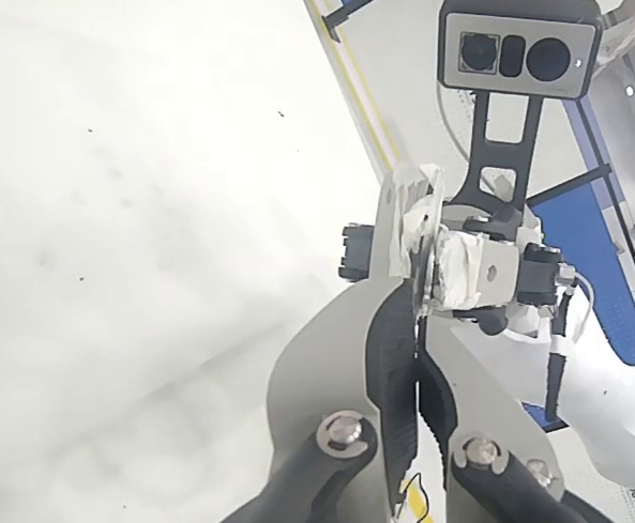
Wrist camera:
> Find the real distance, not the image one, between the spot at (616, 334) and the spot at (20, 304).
347.8 centimetres
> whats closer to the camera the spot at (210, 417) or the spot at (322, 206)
the spot at (210, 417)
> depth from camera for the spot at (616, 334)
301.4 centimetres
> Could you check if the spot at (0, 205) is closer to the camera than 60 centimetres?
yes
